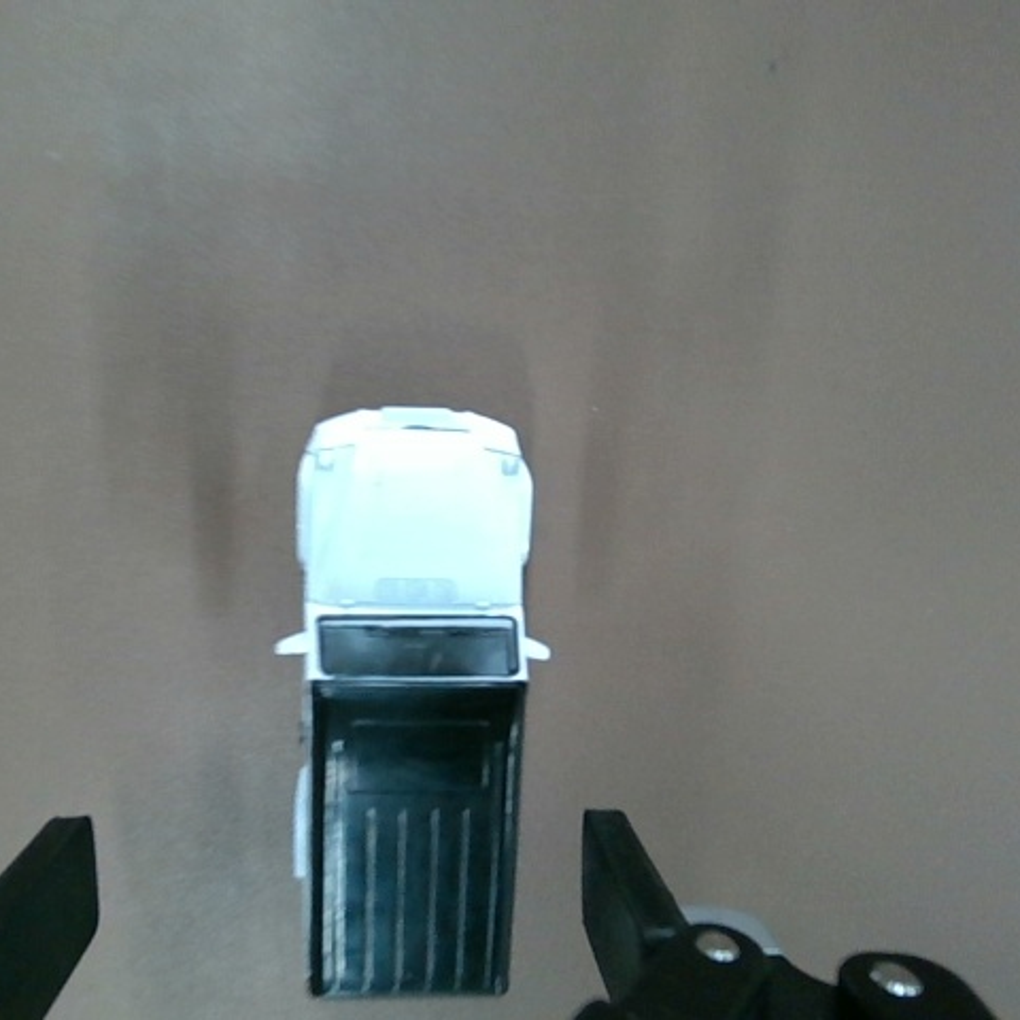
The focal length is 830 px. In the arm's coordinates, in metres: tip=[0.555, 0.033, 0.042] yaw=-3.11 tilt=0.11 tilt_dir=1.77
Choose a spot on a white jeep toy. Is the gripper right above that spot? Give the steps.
White jeep toy: pixel (415, 725)
Going straight down, the gripper lands at: (343, 828)
Offset right in the picture ≈ 0.015 m
Offset up in the picture ≈ 0.021 m
Picture right, in the arm's axes = (cos(yaw), sin(yaw)) = (cos(-3.11), sin(-3.11)) = (-1.000, -0.032)
Picture up, in the arm's axes = (-sin(yaw), cos(yaw)) = (0.032, -1.000)
Move = offset right × picture right + offset up × picture up = 0.015 × (-1.000, -0.032) + 0.021 × (0.032, -1.000) = (-0.014, -0.021) m
Goal = tip + move = (0.555, 0.033) + (-0.014, -0.021) = (0.541, 0.012) m
Length of the move = √((-0.014)² + (-0.021)²) = 0.025 m
Lined up (within 0.02 m)? 0.025 ≥ 0.02, so no
